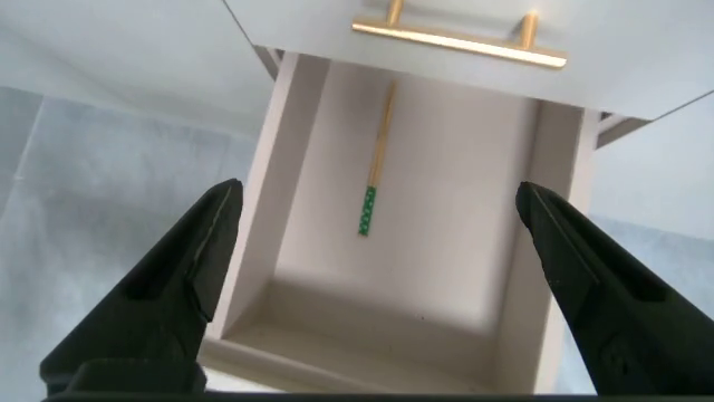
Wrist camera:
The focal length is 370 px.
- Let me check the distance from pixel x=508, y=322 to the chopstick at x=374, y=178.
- ~253 mm
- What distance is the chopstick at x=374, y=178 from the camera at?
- The chopstick at x=374, y=178 sits about 514 mm away.
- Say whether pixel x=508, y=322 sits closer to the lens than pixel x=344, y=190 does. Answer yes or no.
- yes
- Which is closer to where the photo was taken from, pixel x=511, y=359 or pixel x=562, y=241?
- That's pixel x=562, y=241.
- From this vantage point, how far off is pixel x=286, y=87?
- Pixel x=286, y=87 sits about 446 mm away.
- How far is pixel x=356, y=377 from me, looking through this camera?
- That's 380 mm.
